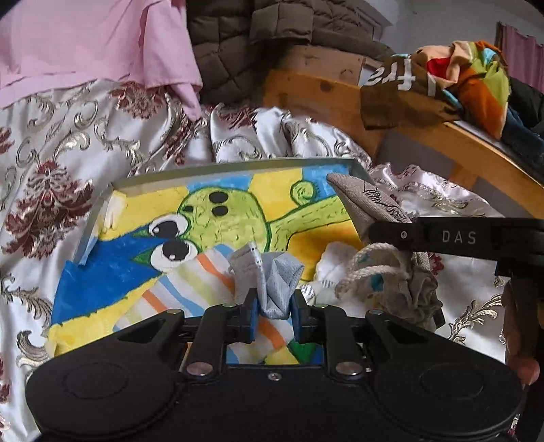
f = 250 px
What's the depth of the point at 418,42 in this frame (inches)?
It's roughly 65.1 inches from the lens.
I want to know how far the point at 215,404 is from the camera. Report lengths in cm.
4.8 centimeters from the camera.
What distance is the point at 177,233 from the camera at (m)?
0.278 meters, roughly.
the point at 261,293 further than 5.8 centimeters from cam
Yes.
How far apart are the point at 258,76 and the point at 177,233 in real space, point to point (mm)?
Estimated: 453 millimeters.
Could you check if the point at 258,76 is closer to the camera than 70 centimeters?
Yes.
